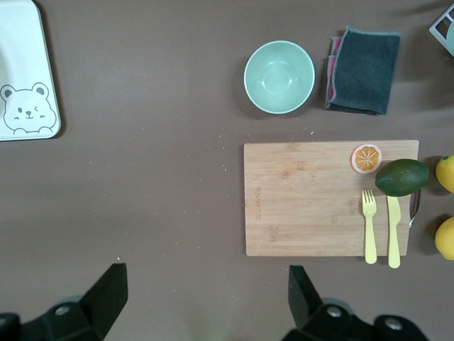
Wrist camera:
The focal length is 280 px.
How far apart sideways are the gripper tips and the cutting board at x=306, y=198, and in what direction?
Right: 0.169 meters.
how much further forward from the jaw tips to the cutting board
Approx. 0.380 meters.
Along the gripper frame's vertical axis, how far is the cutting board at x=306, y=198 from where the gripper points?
Down: 0.038 meters.
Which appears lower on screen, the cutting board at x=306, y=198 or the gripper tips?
The gripper tips.
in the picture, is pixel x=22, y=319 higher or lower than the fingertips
Lower.
